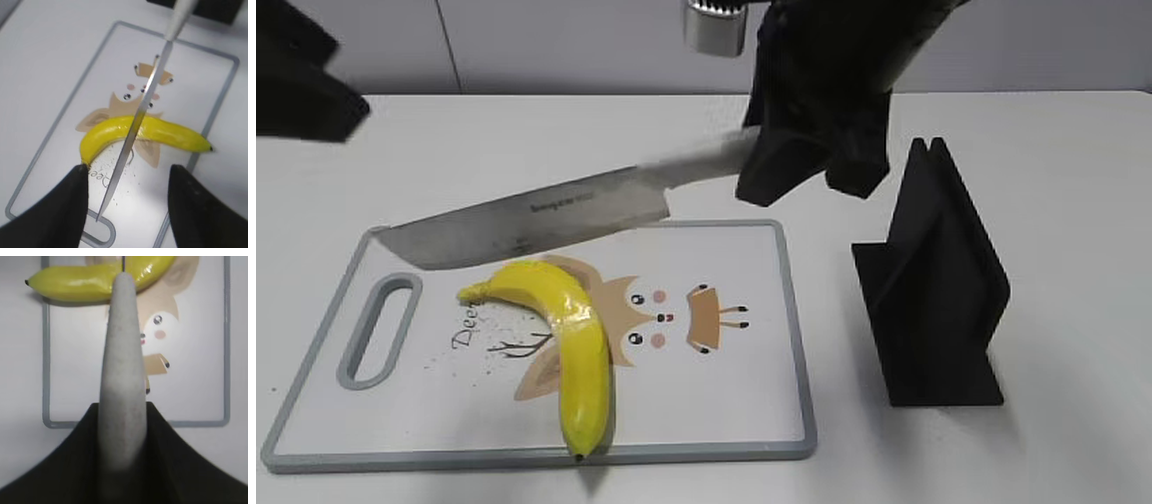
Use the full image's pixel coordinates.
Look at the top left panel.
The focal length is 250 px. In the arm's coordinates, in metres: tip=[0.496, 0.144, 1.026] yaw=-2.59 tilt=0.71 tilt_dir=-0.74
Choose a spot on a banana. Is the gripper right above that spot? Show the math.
Banana: at (173, 135)
Going straight down, the gripper lands at: (165, 196)
Error right in the image ≈ 0.017 m
Error up in the image ≈ 0.080 m
Image right, in the arm's axes = (cos(yaw), sin(yaw)) = (cos(-2.59), sin(-2.59)) = (-0.852, -0.524)
Image up, in the arm's axes = (-sin(yaw), cos(yaw)) = (0.524, -0.852)
Move = error right × image right + error up × image up = 0.017 × (-0.852, -0.524) + 0.080 × (0.524, -0.852) = (0.027, -0.077) m
Goal = tip + move = (0.496, 0.144) + (0.027, -0.077) = (0.523, 0.067) m
Length of the move = √(0.027² + (-0.077)²) = 0.082 m
Lined up (within 0.02 m)? 0.082 ≥ 0.02, so no
